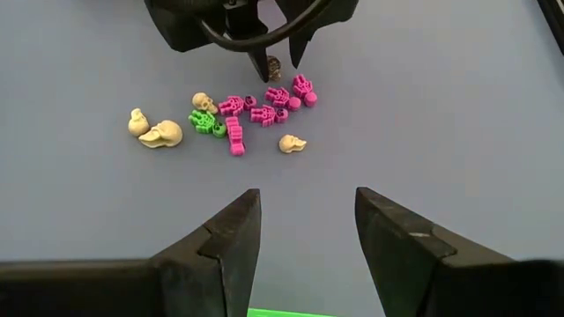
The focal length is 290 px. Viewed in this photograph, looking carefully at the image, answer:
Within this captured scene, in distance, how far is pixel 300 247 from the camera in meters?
0.234

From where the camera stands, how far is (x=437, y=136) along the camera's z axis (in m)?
0.295

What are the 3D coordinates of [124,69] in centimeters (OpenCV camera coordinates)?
(-14.8, -8.4, 27.0)

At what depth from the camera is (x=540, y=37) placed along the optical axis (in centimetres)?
38.1

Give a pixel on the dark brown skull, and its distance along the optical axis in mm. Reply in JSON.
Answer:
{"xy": [274, 64], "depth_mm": 284}

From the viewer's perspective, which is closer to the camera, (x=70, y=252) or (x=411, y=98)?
(x=70, y=252)

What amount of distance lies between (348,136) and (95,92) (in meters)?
0.239

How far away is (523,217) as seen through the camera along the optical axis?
0.276 meters

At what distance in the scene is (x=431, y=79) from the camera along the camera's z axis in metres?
0.324

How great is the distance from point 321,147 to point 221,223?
0.203m

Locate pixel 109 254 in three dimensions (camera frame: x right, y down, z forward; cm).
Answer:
(-12.7, 7.3, 21.2)

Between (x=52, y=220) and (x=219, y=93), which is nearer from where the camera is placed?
(x=52, y=220)

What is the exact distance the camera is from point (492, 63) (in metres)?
0.348

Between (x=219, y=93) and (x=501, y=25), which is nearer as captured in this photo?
(x=219, y=93)

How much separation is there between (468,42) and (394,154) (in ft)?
0.670

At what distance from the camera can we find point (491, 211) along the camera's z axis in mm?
273

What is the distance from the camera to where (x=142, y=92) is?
26.4cm

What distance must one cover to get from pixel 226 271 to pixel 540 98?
0.437 metres
